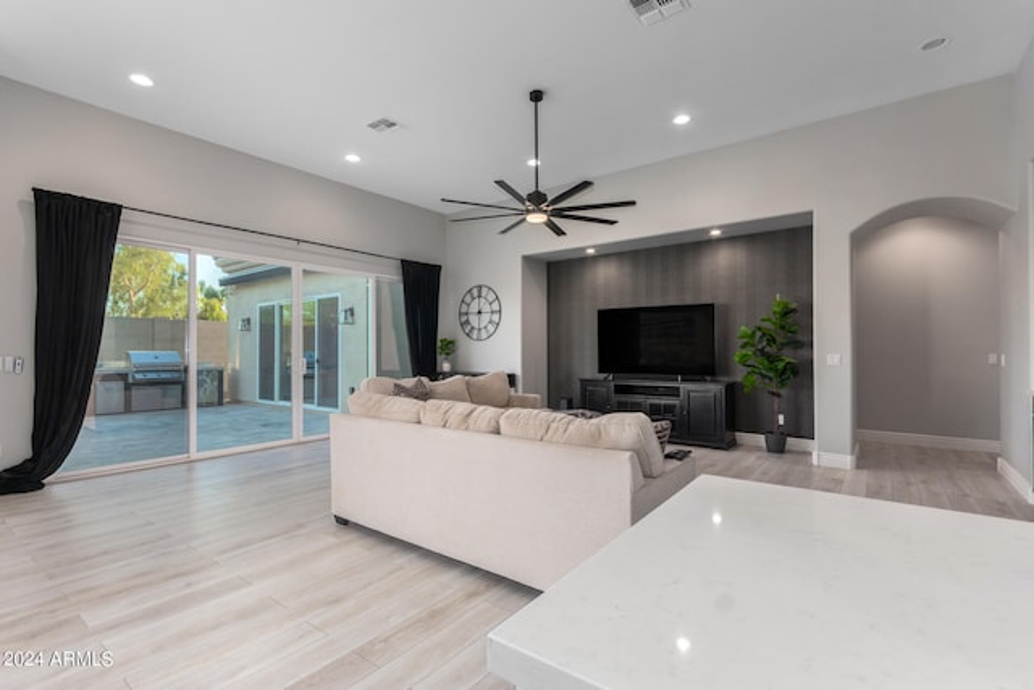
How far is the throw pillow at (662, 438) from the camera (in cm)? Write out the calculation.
Opposite edges: (656, 420), (664, 453)
Physical size ≈ 17.9 cm
Apparent size = sqrt((664 - 656)^2 + (453 - 420)^2) = 34 px
Focal length ≈ 510 px
Distance from the camera = focal length * physical size / apparent size = 510 * 17.9 / 34 = 268.5 cm
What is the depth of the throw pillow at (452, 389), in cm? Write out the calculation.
Opposite edges: (428, 388), (467, 388)
Physical size ≈ 35.3 cm
Apparent size = 467 - 428 = 39 px
Distance from the camera = focal length * physical size / apparent size = 510 * 35.3 / 39 = 461.6 cm
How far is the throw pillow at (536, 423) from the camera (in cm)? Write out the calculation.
Opposite edges: (500, 418), (571, 422)
Physical size ≈ 36.7 cm
Apparent size = sqrt((571 - 500)^2 + (422 - 418)^2) = 71 px
Distance from the camera = focal length * physical size / apparent size = 510 * 36.7 / 71 = 263.6 cm
